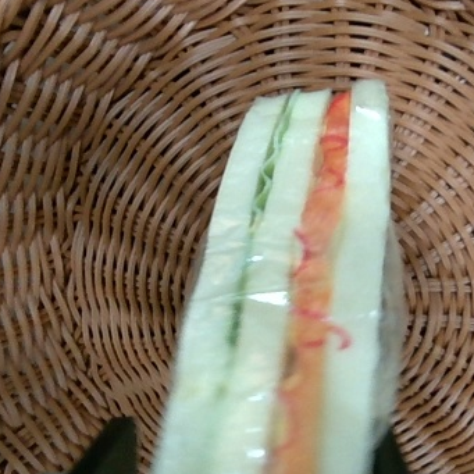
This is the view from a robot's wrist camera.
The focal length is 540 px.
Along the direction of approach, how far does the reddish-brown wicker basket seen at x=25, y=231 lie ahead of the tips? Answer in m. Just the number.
0.056
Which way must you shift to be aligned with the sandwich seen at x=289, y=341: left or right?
right
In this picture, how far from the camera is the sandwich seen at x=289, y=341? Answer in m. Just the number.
0.130
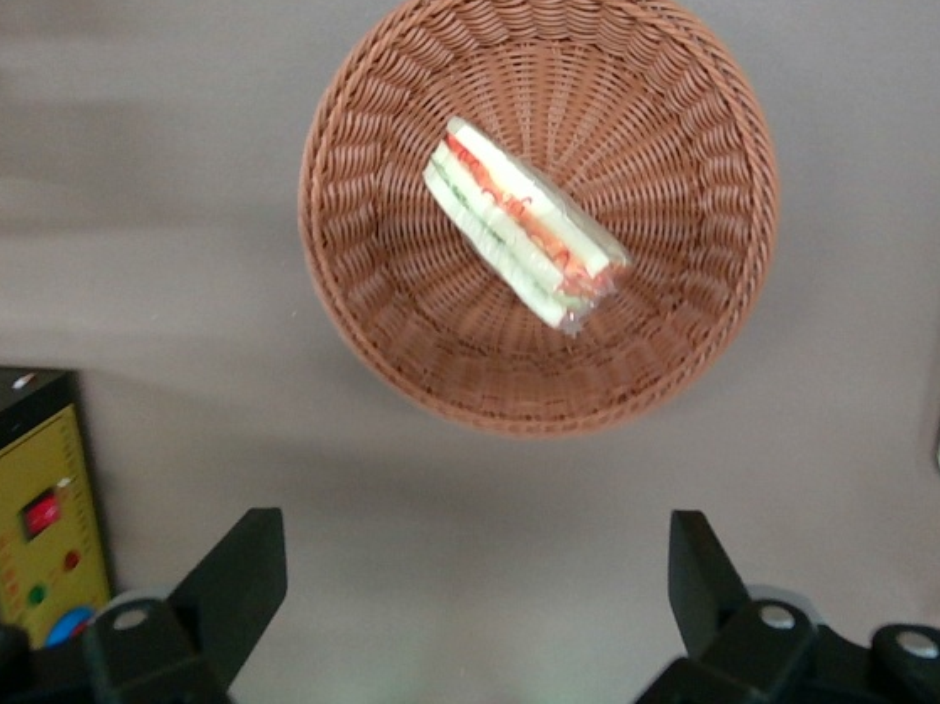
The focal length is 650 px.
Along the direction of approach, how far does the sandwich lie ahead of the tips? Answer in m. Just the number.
0.207
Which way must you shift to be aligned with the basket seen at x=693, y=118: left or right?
right
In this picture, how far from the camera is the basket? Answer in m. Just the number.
0.411
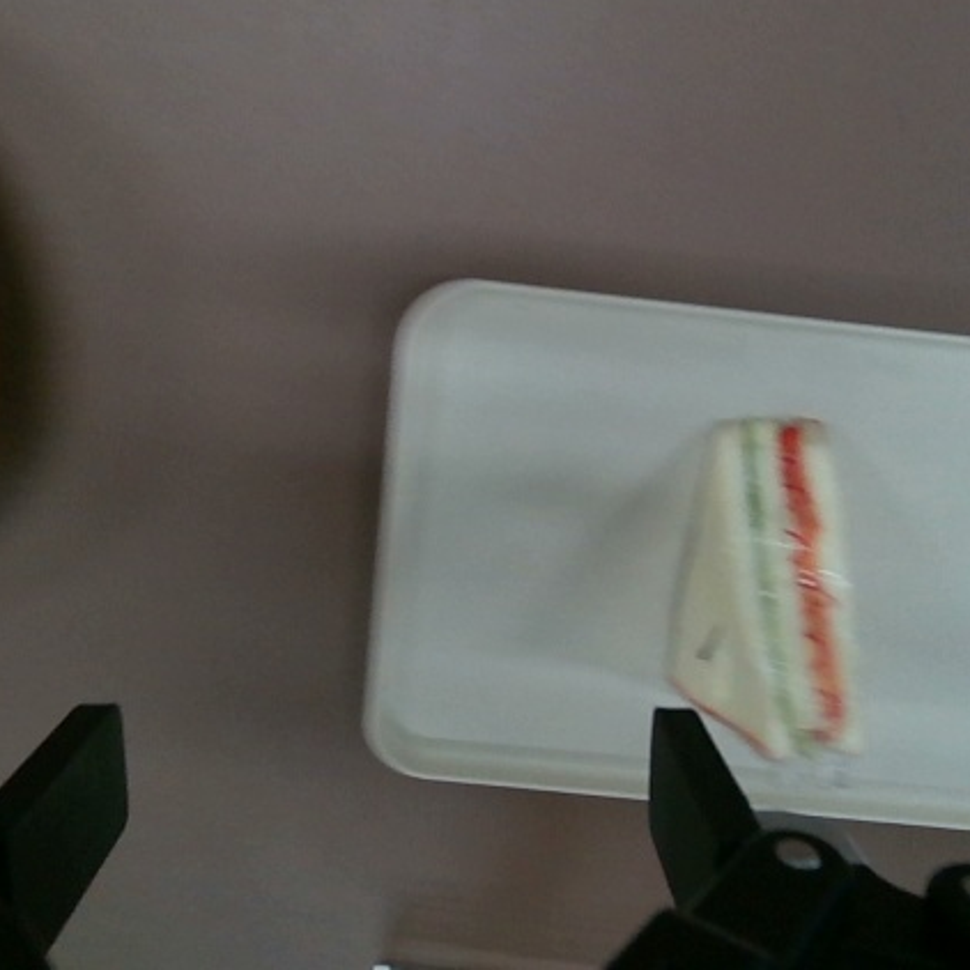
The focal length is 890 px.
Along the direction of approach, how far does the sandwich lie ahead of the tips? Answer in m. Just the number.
0.209
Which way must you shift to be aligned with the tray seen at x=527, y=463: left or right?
right
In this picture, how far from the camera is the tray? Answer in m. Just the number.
0.423
